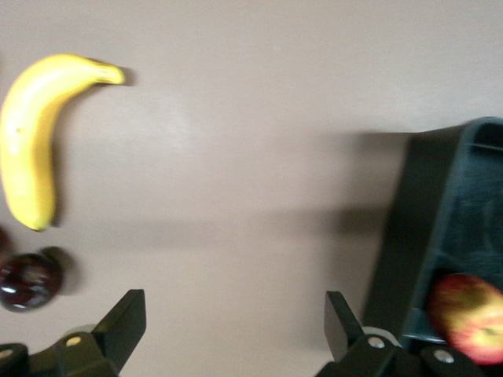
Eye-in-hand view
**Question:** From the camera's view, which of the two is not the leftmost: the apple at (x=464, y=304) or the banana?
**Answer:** the apple

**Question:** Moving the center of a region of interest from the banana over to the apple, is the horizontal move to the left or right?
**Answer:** right

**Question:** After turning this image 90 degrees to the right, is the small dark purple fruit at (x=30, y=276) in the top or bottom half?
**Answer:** top

